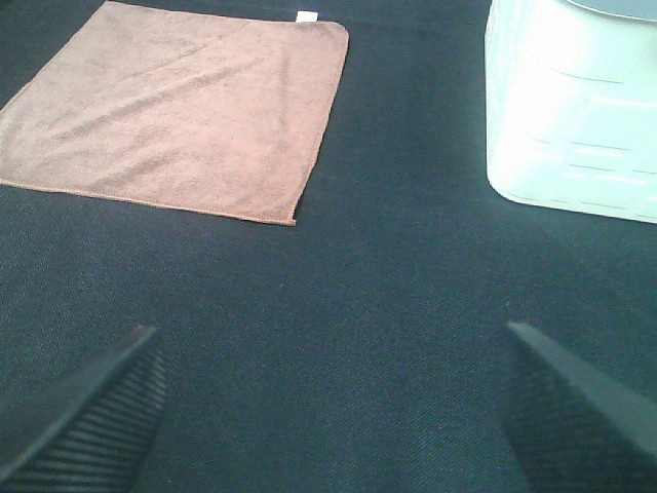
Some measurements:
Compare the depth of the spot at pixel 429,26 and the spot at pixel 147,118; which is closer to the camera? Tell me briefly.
The spot at pixel 147,118.
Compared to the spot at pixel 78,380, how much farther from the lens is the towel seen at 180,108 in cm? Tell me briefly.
Approximately 46.1 centimetres.
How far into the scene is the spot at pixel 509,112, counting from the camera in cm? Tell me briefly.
Roughly 42.6 centimetres.
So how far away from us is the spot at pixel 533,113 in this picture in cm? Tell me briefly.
It's about 39.7 centimetres away.
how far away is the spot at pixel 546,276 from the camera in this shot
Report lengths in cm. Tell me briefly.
43.4 centimetres from the camera.
